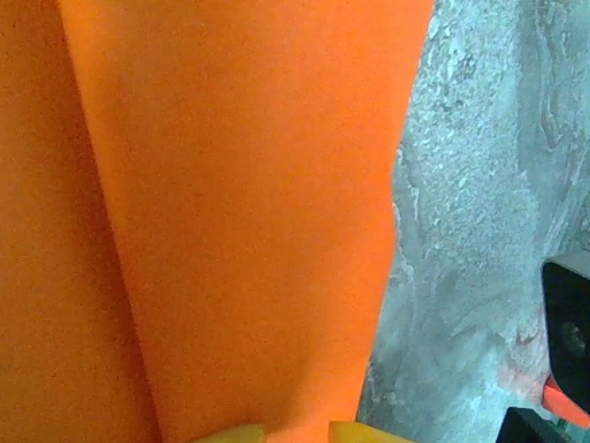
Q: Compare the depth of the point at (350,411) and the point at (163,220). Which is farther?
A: The point at (350,411) is the more distant one.
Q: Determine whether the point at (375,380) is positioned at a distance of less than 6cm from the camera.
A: No.
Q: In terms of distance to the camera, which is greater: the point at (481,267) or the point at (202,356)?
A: That would be the point at (481,267).
